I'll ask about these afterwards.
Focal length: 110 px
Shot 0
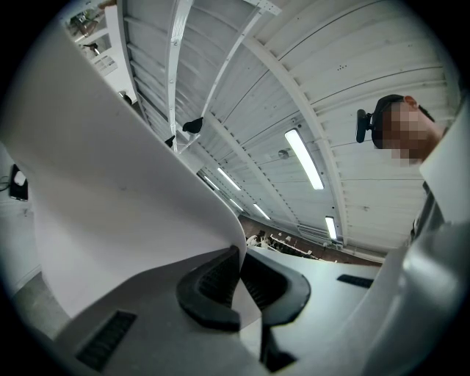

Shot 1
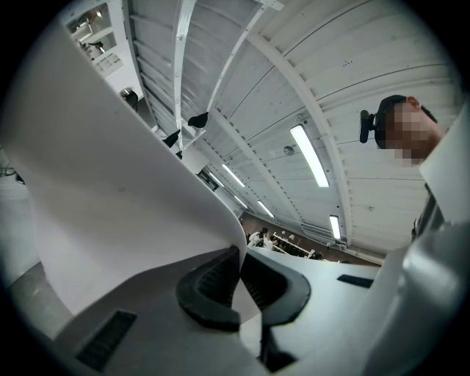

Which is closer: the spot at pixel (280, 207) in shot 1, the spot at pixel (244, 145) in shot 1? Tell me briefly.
Going with the spot at pixel (244, 145) in shot 1.
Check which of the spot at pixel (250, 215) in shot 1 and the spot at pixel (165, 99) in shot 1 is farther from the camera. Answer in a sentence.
The spot at pixel (250, 215) in shot 1 is the more distant one.
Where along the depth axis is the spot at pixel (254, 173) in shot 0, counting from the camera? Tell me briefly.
9.4 feet, roughly.
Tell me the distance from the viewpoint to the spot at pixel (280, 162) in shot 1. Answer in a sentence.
Its depth is about 7.8 feet.
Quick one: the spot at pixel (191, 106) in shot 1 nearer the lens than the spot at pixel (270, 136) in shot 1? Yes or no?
yes
